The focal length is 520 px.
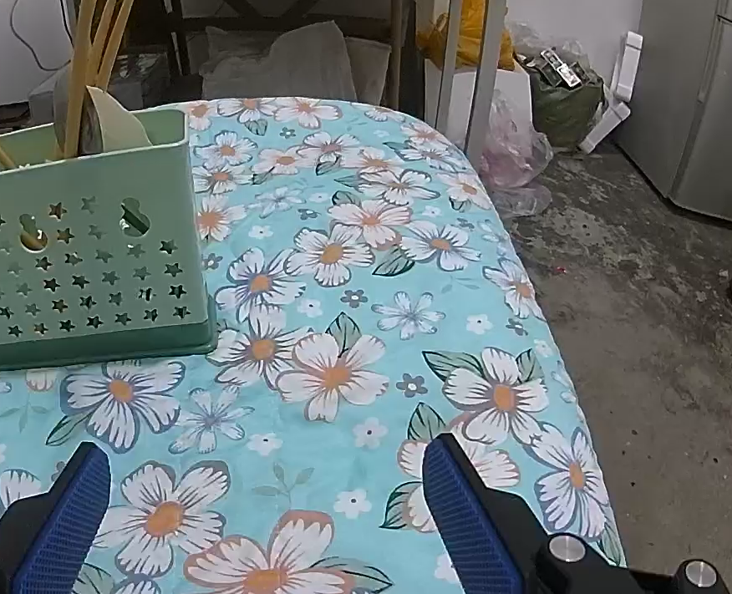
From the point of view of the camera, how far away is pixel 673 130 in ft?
5.230

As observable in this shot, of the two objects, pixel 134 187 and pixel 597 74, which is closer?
pixel 134 187

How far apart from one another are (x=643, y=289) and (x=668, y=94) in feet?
2.874

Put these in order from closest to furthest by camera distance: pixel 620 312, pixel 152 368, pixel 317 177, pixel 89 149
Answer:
1. pixel 89 149
2. pixel 152 368
3. pixel 317 177
4. pixel 620 312

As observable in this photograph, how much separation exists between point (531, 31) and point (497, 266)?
5.983 feet

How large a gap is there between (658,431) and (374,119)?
2.779ft

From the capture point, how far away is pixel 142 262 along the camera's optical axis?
0.265 m

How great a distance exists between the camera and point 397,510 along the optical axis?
24.2 cm

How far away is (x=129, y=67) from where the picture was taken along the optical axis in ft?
3.564

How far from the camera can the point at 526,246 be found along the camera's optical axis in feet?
4.477

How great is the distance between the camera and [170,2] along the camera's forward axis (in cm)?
169.2

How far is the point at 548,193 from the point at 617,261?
1.013 feet

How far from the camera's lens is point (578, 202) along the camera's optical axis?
63.11 inches

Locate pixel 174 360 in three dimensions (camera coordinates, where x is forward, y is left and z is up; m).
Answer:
(0.301, 0.118, -0.039)

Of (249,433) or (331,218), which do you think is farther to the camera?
(331,218)

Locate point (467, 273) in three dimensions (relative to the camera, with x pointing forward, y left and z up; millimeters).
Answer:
(387, -78, 18)

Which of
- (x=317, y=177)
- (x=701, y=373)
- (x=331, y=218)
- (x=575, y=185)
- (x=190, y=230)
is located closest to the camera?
(x=190, y=230)

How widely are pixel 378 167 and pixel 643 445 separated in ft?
2.630

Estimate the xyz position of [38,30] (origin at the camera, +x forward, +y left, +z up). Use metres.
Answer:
(1.583, 1.274, 1.133)

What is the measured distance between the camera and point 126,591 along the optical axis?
19.0 cm

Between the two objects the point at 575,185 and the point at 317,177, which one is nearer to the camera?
the point at 317,177

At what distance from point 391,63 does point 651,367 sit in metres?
1.070

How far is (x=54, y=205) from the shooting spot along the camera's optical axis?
0.226 metres
